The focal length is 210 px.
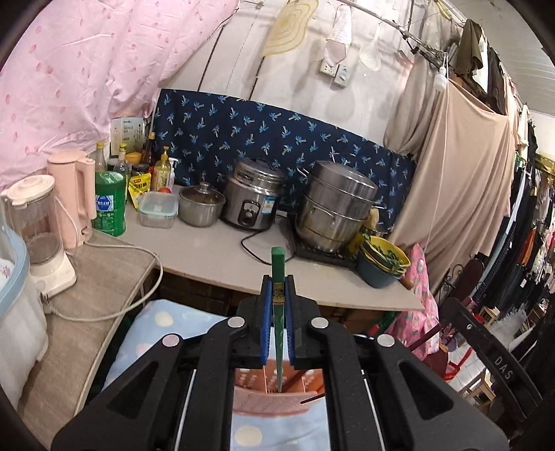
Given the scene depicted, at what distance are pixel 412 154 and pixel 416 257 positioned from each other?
60.2 cm

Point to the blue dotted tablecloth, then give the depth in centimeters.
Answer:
(156,323), 40.3 centimeters

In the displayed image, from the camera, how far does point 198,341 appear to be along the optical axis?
0.071 metres

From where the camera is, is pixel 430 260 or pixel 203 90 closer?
pixel 203 90

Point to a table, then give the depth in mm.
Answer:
(208, 257), 643 mm

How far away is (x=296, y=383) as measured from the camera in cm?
28.2

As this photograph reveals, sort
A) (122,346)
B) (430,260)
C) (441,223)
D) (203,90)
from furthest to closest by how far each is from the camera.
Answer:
1. (430,260)
2. (441,223)
3. (203,90)
4. (122,346)

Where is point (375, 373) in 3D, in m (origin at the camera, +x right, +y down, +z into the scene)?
(0.034, 0.052, 0.056)

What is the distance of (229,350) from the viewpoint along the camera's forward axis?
6.3 cm

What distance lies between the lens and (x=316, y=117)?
103.5 centimetres

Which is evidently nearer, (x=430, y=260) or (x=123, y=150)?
(x=123, y=150)

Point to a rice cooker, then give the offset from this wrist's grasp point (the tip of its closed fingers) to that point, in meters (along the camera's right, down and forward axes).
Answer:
(252,200), offset (-0.099, -0.129, 0.668)

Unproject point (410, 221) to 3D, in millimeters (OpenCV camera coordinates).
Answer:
(748, -17, 1042)

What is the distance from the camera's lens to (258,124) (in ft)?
3.053

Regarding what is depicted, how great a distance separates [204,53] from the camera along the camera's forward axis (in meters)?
0.817

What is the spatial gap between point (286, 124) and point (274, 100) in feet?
0.602

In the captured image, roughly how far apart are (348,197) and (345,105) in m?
0.647

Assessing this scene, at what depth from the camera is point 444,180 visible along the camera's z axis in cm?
91.6

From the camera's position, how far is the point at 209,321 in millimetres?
470

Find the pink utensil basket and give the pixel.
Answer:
(274,406)

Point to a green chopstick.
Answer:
(278, 288)

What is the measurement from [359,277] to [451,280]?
905 millimetres
